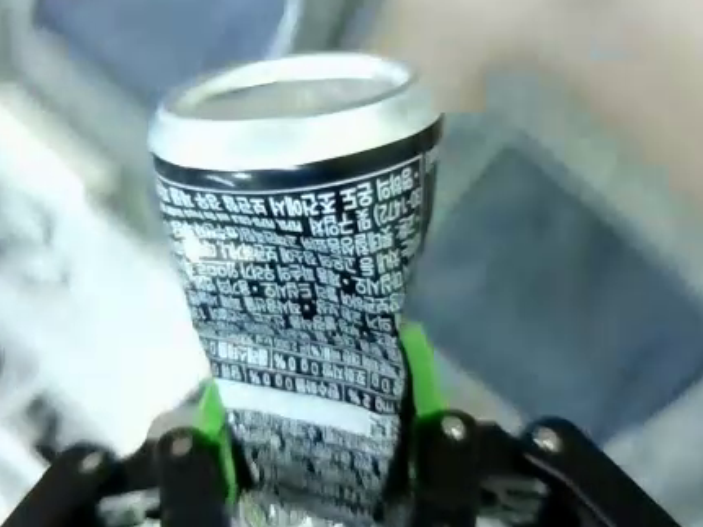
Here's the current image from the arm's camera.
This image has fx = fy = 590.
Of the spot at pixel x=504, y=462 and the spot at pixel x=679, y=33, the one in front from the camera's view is the spot at pixel x=504, y=462.
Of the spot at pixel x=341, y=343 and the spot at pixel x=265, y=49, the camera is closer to the spot at pixel x=341, y=343.
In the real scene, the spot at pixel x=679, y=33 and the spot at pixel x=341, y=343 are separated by 12 inches, point to point.
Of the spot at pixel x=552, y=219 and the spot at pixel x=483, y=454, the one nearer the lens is the spot at pixel x=483, y=454.
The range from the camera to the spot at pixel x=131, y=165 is 17 inches.
